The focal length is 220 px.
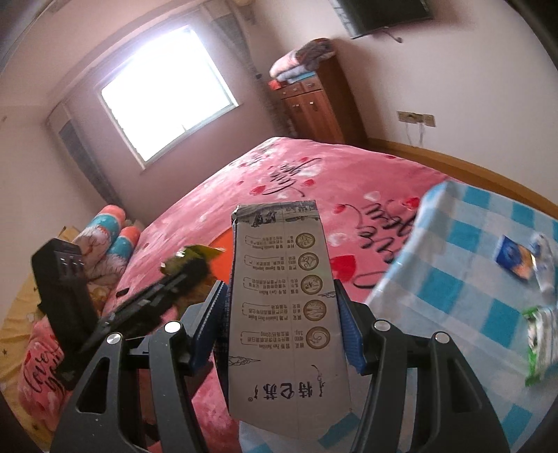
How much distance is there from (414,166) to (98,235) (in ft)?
5.579

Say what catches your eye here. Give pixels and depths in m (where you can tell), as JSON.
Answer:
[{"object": "blue packet", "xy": [513, 256]}, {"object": "green-white wrapper", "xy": [541, 335]}, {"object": "flattened milk carton", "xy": [283, 314], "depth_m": 0.097}, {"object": "crushed bottle", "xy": [544, 265]}, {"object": "bucket", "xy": [222, 268]}, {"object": "blue-checked table", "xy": [453, 279], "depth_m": 0.222}]

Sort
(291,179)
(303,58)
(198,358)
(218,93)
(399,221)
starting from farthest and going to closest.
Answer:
(218,93) > (303,58) > (291,179) > (399,221) > (198,358)

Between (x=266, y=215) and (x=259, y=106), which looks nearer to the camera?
(x=266, y=215)

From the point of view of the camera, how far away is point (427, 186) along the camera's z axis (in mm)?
503

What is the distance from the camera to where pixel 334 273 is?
0.476 m

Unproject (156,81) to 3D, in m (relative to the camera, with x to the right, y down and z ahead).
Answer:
(-1.534, -1.844, 1.824)

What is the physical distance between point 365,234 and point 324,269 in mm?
447

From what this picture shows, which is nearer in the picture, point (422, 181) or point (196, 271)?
point (196, 271)

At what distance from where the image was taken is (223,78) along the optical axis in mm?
2046

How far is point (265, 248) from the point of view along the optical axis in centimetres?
11.8

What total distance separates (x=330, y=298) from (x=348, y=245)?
1.448 ft

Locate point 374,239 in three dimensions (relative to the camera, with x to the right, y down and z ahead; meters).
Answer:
(0.228, 0.021, 0.490)

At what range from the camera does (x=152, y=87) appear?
6.047ft

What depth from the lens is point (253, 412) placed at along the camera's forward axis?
65 mm

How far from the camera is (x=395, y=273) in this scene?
0.273 metres

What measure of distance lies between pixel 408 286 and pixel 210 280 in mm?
251

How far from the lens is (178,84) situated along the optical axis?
197.3 cm
